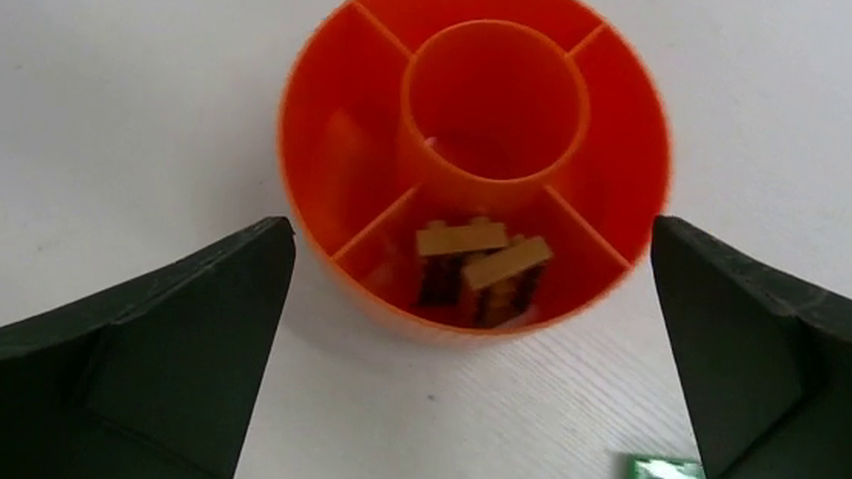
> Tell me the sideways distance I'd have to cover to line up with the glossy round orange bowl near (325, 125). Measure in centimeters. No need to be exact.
7 cm to the left
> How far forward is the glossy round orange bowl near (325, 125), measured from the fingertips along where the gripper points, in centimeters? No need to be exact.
11 cm
